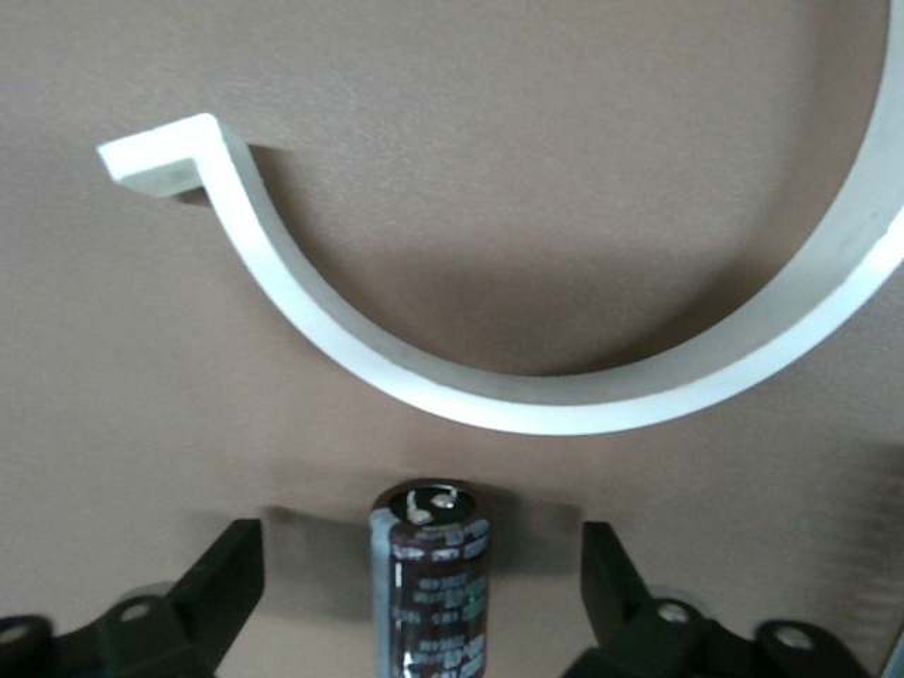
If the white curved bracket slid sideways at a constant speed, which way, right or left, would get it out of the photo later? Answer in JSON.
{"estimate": "left"}
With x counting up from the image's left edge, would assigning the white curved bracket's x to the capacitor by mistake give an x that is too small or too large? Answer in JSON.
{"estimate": "too large"}
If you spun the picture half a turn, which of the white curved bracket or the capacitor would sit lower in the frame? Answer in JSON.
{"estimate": "the white curved bracket"}
